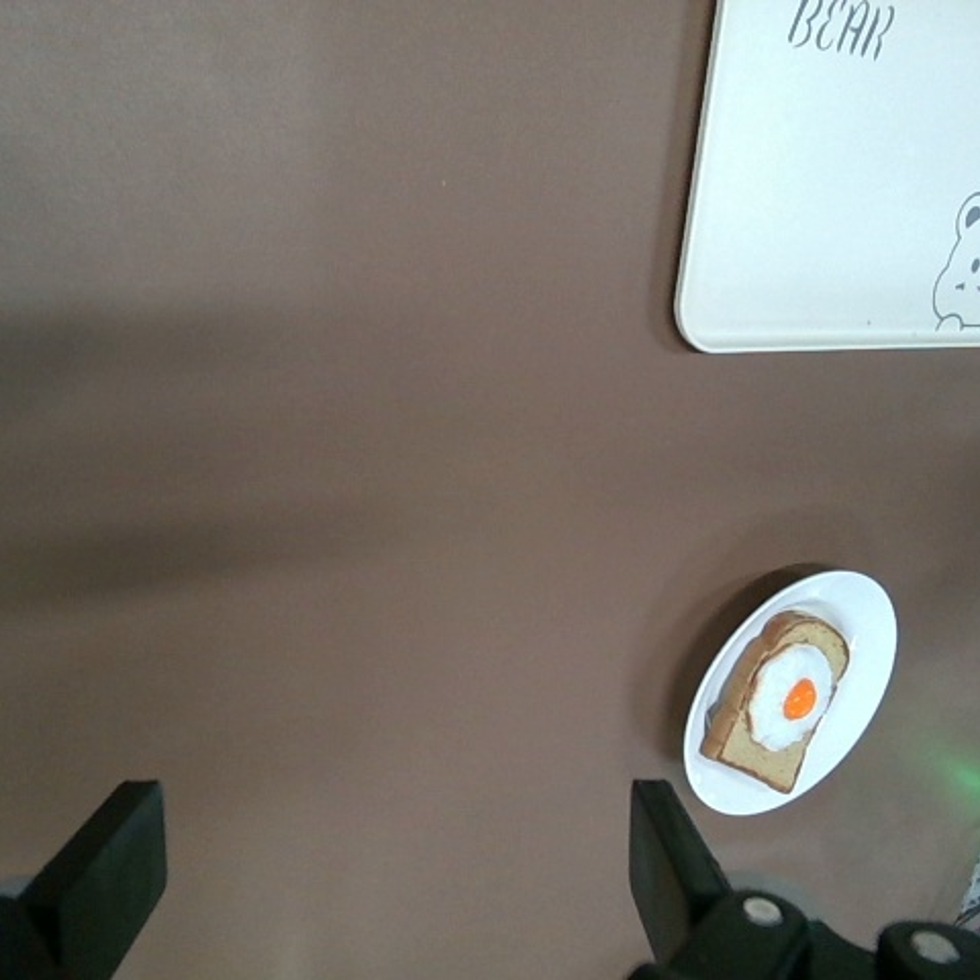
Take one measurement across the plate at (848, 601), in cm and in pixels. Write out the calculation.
Actual size ~ 22.1 cm
Opposite edges: (708, 803), (875, 580)
Size in the image = sqrt((875 - 708)**2 + (803 - 580)**2) = 279 px
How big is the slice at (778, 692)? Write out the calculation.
Actual size ~ 13.2 cm
Opposite edges: (744, 771), (811, 618)
Size in the image = sqrt((811 - 744)**2 + (771 - 618)**2) = 167 px
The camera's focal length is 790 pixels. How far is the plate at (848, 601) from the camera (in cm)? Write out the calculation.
Depth = focal length * actual size / size in the image = 790 * 22.1 / 279 = 62.6 cm
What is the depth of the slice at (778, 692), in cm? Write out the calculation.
Depth = focal length * actual size / size in the image = 790 * 13.2 / 167 = 62.4 cm
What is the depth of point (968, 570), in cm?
73.6
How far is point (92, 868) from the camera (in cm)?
12.0
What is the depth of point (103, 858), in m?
0.12
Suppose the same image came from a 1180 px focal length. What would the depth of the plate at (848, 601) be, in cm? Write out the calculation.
Depth = focal length * actual size / size in the image = 1180 * 22.1 / 279 = 93.5 cm
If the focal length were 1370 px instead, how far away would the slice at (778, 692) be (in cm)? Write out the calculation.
Depth = focal length * actual size / size in the image = 1370 * 13.2 / 167 = 108.3 cm
